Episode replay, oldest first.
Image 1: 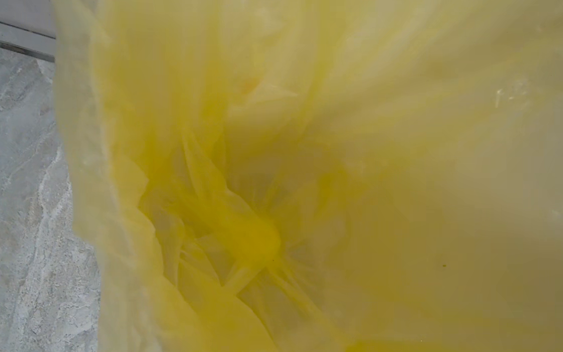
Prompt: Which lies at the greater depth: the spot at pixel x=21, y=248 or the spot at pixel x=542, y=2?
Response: spot at pixel x=21, y=248

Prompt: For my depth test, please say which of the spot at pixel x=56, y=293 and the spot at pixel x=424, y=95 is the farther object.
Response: spot at pixel x=56, y=293

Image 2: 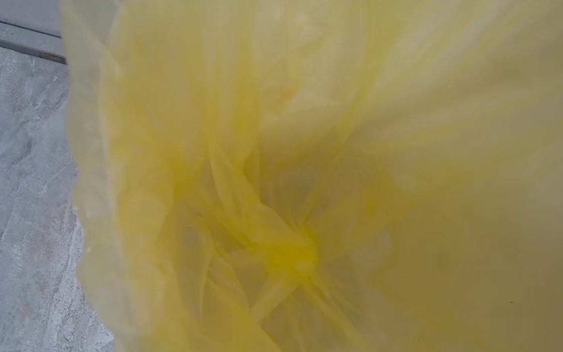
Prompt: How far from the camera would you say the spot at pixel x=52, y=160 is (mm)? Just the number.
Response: 312

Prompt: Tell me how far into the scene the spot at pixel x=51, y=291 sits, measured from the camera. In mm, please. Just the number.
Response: 276

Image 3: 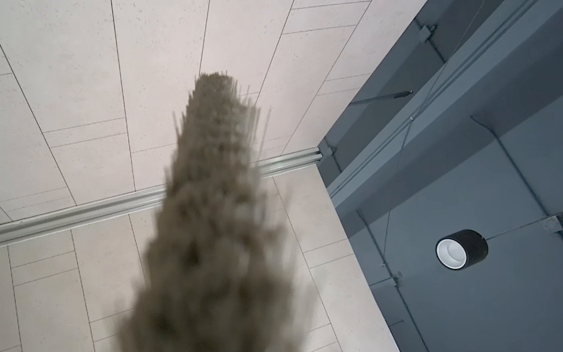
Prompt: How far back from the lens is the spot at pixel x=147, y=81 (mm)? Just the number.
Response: 482

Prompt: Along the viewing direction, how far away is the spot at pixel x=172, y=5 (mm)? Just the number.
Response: 412

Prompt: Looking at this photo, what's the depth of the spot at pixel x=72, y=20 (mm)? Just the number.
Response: 360

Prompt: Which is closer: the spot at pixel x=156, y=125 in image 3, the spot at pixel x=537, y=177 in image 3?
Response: spot at pixel x=156, y=125 in image 3

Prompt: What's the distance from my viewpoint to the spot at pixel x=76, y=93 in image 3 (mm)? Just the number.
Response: 435

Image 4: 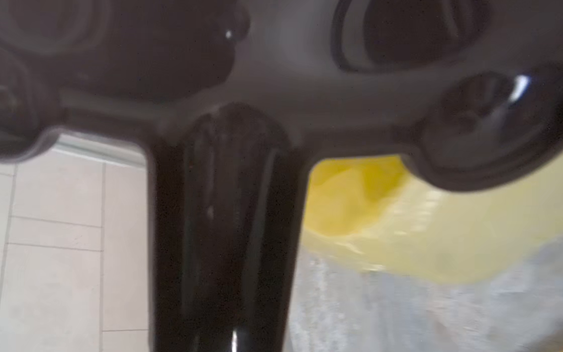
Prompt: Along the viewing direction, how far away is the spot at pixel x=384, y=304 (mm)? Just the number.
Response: 461

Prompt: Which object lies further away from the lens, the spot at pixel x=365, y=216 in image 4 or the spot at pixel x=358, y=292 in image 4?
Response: spot at pixel x=358, y=292 in image 4

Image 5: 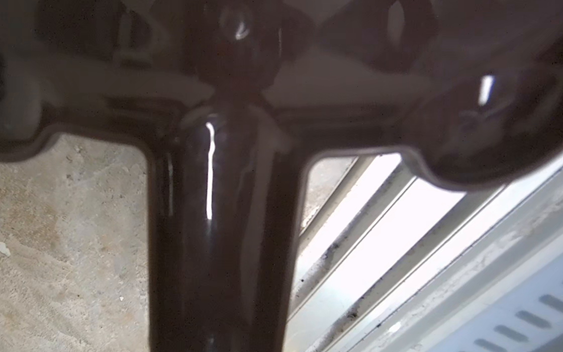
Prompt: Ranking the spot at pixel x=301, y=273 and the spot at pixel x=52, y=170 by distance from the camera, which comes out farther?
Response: spot at pixel x=301, y=273

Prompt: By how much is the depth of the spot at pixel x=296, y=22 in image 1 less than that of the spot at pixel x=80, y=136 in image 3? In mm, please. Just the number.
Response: 323

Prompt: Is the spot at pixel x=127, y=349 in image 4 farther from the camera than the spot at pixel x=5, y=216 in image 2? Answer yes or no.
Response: yes

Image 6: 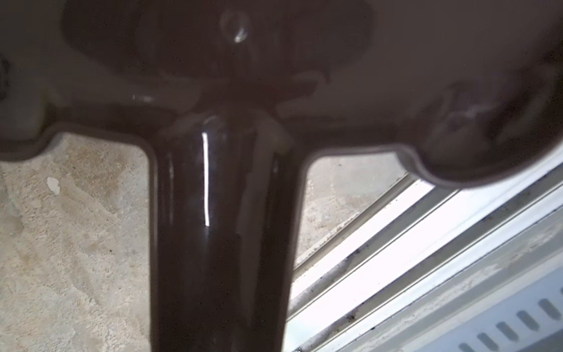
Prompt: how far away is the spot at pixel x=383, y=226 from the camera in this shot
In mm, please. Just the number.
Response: 188

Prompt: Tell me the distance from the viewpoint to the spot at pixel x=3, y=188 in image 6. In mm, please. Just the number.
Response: 151

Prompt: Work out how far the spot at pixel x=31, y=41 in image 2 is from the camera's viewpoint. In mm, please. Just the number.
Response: 342

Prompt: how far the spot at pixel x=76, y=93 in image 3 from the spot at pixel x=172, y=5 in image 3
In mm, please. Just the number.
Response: 174

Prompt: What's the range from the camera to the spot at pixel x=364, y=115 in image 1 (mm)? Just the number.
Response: 238

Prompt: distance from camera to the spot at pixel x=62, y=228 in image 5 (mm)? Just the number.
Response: 142

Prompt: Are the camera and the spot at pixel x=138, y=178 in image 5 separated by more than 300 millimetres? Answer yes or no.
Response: no

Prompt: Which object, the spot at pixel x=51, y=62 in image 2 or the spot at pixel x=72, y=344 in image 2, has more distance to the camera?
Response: spot at pixel x=51, y=62 in image 2

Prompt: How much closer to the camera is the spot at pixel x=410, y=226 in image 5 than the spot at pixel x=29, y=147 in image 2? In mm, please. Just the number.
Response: 153

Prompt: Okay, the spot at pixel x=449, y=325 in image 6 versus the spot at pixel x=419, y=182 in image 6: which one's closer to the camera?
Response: spot at pixel x=419, y=182 in image 6

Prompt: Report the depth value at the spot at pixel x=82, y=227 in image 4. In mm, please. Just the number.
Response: 457

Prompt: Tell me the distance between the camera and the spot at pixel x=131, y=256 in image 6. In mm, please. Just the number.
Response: 176

